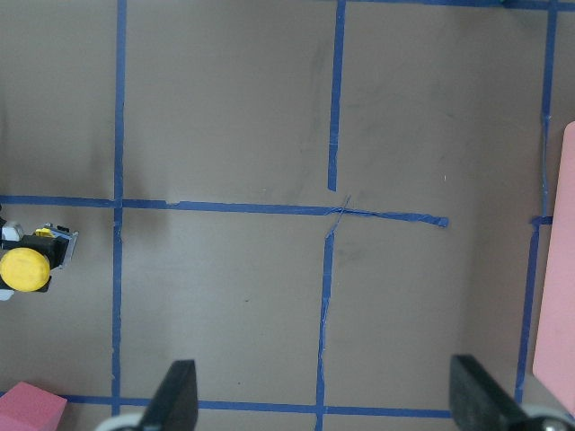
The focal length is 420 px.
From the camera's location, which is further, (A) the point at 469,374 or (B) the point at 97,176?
(B) the point at 97,176

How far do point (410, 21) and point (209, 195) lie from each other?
0.964ft

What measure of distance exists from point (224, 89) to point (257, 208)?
0.454ft

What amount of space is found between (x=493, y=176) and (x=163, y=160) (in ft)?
1.23

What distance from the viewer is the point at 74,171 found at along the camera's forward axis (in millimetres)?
473

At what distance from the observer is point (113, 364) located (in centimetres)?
49.4

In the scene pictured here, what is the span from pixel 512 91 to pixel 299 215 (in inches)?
10.84

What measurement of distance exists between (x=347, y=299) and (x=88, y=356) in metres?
0.31

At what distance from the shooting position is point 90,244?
481 mm

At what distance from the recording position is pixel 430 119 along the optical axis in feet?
1.53

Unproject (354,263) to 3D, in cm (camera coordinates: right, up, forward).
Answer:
(7.6, -5.4, 48.2)

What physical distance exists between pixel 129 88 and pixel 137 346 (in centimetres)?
29.8

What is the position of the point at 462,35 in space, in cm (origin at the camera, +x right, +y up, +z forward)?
(19.1, 20.0, 45.9)

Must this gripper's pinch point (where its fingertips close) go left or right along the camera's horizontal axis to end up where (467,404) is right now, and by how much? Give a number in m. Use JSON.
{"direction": "right", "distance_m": 0.044}

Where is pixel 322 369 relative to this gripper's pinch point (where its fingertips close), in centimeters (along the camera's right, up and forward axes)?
(2.7, -12.3, 33.3)

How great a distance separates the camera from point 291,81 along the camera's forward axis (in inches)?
18.26

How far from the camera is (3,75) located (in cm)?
46.4

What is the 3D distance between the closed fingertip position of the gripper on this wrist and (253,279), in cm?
32.8

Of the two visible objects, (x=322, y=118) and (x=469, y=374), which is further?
(x=322, y=118)

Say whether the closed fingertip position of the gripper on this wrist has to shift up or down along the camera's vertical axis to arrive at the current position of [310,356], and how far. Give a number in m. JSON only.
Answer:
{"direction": "down", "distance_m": 0.106}

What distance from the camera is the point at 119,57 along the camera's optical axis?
462 mm

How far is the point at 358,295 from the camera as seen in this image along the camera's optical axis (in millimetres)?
485

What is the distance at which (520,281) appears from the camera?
1.585 feet

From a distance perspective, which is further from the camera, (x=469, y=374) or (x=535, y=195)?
(x=535, y=195)

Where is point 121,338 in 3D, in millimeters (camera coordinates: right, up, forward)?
(-197, -143, 491)
